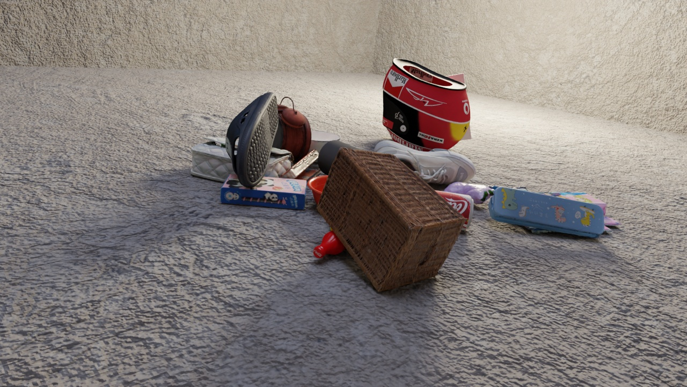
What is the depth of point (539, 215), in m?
0.883
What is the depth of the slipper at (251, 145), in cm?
95.1
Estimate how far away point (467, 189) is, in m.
1.015
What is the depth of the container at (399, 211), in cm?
70.7
